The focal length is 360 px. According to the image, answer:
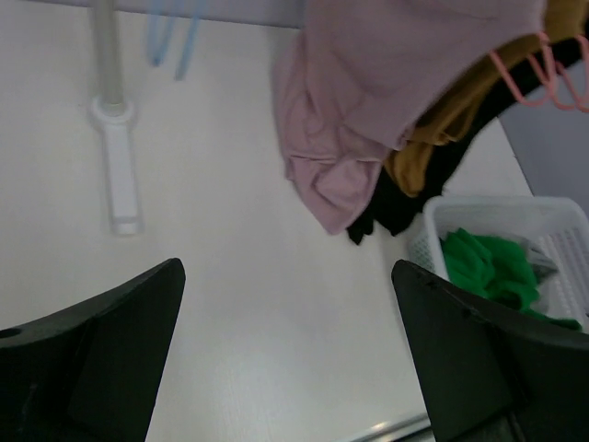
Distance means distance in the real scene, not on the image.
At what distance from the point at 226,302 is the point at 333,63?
0.418 meters

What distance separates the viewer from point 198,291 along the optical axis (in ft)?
1.551

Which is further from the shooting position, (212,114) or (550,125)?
(550,125)

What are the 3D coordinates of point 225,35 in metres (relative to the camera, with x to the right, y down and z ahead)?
(-0.125, -0.338, 0.638)

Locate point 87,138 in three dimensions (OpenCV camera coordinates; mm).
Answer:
(-289, -119, 494)

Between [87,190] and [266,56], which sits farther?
[266,56]

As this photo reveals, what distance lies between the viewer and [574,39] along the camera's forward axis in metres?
0.336

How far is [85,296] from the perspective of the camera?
428 mm

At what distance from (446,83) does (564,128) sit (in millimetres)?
553

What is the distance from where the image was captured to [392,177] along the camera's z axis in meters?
0.598

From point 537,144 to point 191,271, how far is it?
816mm

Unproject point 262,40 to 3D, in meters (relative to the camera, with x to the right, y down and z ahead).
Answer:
(-0.061, -0.342, 0.661)

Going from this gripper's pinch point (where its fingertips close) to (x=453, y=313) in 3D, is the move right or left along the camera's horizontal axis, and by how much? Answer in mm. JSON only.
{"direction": "right", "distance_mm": 45}

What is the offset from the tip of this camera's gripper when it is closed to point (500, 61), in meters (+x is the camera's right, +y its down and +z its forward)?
(0.205, -0.181, 0.203)

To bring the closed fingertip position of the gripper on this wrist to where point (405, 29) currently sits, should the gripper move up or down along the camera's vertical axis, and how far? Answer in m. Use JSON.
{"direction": "up", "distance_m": 0.250}

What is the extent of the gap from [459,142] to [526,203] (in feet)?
0.603

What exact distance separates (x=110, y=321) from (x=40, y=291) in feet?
1.356

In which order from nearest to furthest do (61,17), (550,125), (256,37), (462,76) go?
(462,76) → (61,17) → (256,37) → (550,125)

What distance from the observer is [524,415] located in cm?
6.9

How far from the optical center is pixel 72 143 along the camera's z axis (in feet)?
1.591

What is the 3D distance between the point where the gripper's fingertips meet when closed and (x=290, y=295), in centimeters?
37.1

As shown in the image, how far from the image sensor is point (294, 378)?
475 millimetres

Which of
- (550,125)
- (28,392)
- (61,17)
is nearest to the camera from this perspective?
(28,392)

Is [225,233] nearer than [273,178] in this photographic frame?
Yes

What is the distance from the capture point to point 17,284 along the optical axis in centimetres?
41.0

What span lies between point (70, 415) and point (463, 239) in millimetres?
556

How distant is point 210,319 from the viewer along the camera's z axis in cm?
46.5
